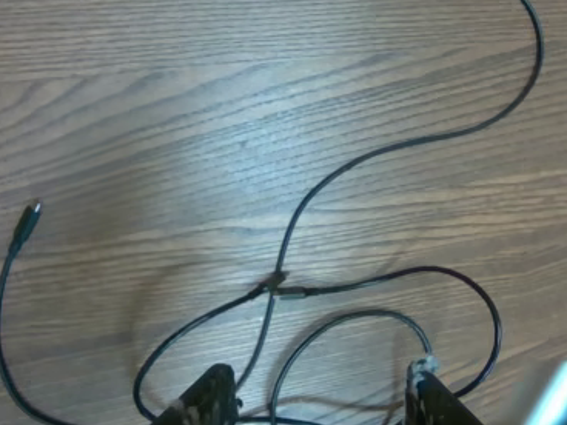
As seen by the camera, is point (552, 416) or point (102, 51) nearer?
point (552, 416)

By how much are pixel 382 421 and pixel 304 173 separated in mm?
232

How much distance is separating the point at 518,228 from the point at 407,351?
15.6 cm

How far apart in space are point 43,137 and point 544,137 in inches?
16.78

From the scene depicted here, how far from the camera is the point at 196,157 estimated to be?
400mm

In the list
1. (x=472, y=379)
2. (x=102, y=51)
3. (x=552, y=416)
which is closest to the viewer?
(x=552, y=416)

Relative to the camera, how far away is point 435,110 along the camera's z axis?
1.414 feet

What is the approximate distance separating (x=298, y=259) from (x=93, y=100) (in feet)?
0.651

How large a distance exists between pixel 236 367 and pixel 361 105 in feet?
0.791

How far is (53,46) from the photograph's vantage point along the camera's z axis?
1.240 ft

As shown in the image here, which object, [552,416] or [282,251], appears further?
[282,251]

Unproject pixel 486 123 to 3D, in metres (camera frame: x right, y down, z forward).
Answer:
(0.184, -0.080, 0.439)

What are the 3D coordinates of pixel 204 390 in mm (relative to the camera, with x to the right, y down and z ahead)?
(-13, 29, 82)

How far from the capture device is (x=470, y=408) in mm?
456

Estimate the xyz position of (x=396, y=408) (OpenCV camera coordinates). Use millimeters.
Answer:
(103, 177, 442)

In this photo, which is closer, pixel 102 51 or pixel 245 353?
pixel 102 51

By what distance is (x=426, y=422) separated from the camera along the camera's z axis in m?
0.076

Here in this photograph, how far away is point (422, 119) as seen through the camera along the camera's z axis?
1.409 feet

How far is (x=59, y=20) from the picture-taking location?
378 mm

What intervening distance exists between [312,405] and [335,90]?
0.269 metres

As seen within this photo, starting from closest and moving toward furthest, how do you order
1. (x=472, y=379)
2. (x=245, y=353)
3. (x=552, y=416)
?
(x=552, y=416) < (x=245, y=353) < (x=472, y=379)

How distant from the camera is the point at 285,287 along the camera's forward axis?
41.8cm

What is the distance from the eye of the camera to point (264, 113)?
1.333ft
